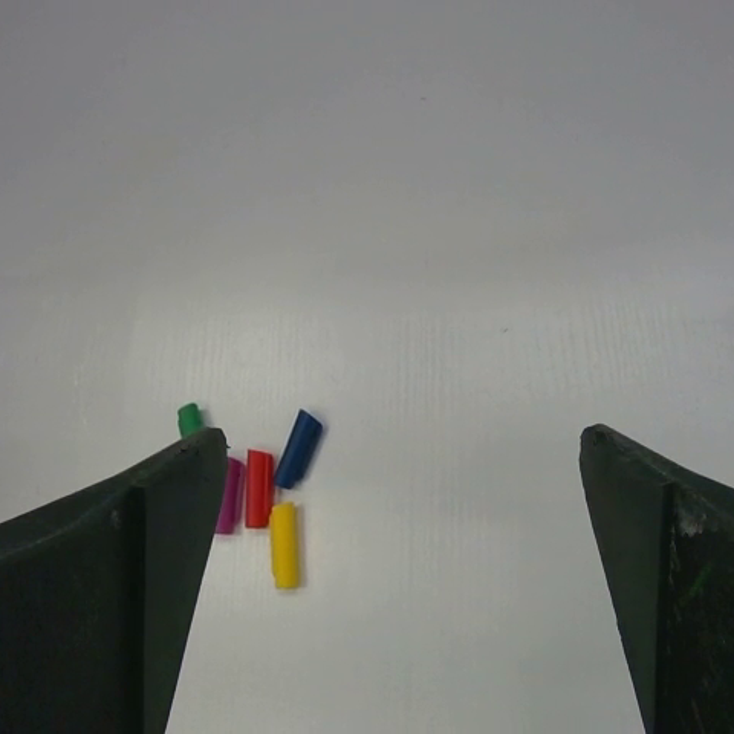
[request] Would you say the green cap seen at (190,416) or the yellow cap seen at (285,566) is closer to the gripper's fingertips?
[reply] the yellow cap
[request] If a person nudged the blue cap seen at (306,435) into line with the gripper, toward which side of the image would they nudge it?
[reply] right
[request] In the image, is the yellow cap seen at (285,566) down or up with respect to the blue cap seen at (306,435)?
[reply] down
[request] Along the gripper's pointing axis, does a displacement of 0.05 meters leave the fingertips short of the plane level with the blue cap seen at (306,435)?
[reply] yep
